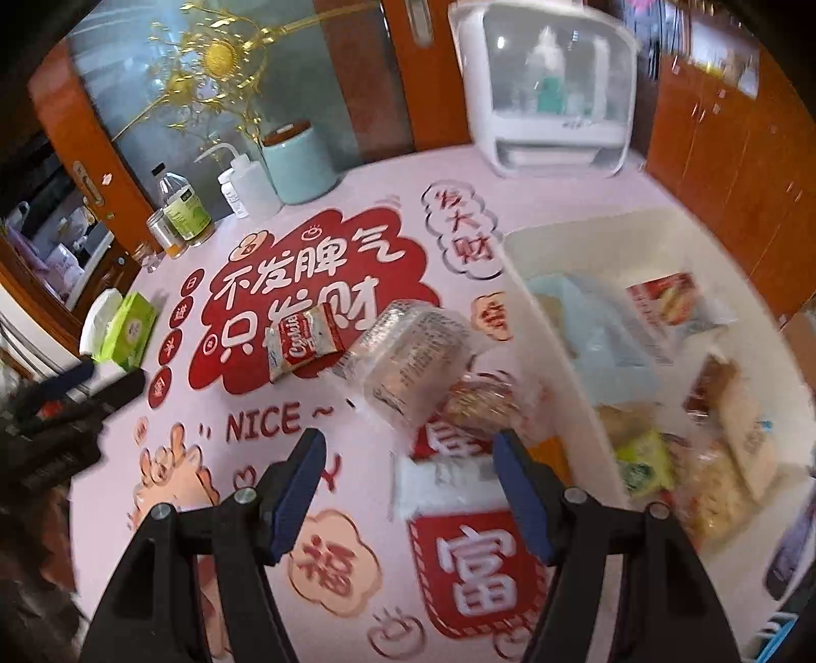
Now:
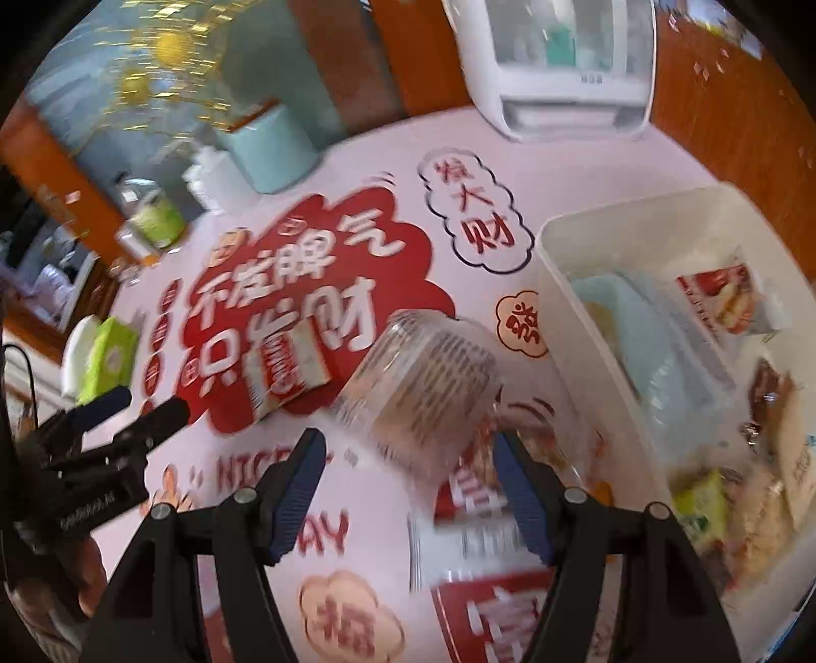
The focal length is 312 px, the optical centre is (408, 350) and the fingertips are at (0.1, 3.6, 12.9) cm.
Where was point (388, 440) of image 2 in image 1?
[379, 397]
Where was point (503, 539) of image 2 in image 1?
[470, 474]
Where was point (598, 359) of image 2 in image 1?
[547, 338]
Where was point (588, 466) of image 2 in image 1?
[535, 410]
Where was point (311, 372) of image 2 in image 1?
[322, 343]
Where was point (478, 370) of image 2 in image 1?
[453, 339]
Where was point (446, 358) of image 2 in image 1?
[430, 335]
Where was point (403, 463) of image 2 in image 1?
[390, 413]
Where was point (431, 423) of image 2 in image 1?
[414, 384]
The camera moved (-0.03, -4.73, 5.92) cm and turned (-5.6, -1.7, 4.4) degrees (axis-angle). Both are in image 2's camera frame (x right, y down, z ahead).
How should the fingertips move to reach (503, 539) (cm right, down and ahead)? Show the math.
Match in image 1: (470, 474)
Lens distortion: too large to triangulate
Depth by eye ≈ 14.9 cm
Right of the camera ≈ 5.4 cm
Down from the camera ≈ 10.8 cm
From the fingertips = (right, down, depth) − fingertips = (5.4, 10.8, 14.9) − (0.1, 3.6, 12.9) = (5.3, 7.2, 2.0) cm
Between the fingers? no
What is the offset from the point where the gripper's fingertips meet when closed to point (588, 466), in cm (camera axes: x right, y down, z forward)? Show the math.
Match in image 1: (535, 410)
Lens distortion: too large to triangulate
Depth by eye ≈ 14.2 cm
Right of the camera ≈ 9.9 cm
Down from the camera ≈ 6.3 cm
From the fingertips = (right, down, depth) − fingertips = (9.9, 6.3, 14.2) − (0.1, 3.6, 12.9) = (9.8, 2.7, 1.3) cm
Between the fingers? no
